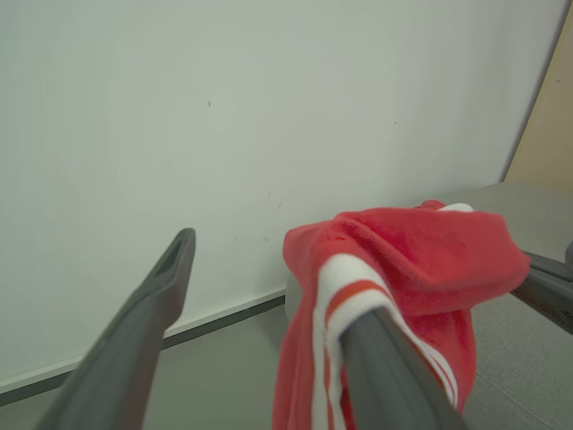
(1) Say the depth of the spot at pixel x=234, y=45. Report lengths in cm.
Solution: It's roughly 52.6 cm from the lens.
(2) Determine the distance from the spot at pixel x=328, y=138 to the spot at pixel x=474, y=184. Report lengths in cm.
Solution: Close to 96.3 cm.
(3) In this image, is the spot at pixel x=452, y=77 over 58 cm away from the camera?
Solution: Yep.
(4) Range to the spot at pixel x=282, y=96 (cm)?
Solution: Maybe 62.8 cm.
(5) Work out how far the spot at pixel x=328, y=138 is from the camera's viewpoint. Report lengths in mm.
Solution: Roughly 752 mm from the viewpoint.
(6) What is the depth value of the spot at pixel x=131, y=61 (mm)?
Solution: Somewhere near 437 mm.
